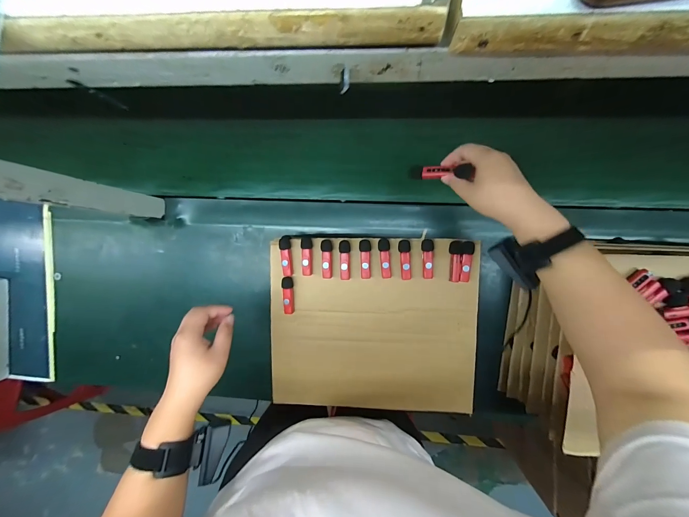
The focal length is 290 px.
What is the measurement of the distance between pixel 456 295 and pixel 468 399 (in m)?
0.183

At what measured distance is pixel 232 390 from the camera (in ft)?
1.937

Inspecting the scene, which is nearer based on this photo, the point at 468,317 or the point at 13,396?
the point at 468,317

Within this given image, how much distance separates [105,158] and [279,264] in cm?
45.4

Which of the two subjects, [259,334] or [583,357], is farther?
[259,334]

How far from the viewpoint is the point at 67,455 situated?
1.520 m

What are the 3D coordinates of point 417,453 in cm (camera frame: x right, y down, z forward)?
(12.6, 33.5, 50.4)

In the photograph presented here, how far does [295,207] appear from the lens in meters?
0.566

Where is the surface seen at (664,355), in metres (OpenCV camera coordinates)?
(0.278, 0.085, 0.255)

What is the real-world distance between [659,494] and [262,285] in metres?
0.566

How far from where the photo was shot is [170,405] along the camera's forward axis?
1.142 ft

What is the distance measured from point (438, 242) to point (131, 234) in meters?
0.602

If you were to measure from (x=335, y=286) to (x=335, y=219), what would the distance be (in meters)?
0.143

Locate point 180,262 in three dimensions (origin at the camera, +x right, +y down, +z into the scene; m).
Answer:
(-0.344, 0.008, 0.615)

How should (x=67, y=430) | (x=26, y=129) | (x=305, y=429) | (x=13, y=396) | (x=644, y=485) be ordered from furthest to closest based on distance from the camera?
(x=67, y=430) > (x=13, y=396) > (x=26, y=129) > (x=305, y=429) > (x=644, y=485)

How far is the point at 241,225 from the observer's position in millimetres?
583

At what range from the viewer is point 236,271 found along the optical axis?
596 millimetres

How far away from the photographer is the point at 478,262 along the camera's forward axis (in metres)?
0.472

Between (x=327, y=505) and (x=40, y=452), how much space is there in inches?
81.89

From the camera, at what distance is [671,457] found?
7.99 inches

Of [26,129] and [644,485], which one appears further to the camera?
[26,129]

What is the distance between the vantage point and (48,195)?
374mm

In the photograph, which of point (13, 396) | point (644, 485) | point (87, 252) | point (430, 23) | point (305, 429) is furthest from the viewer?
point (13, 396)
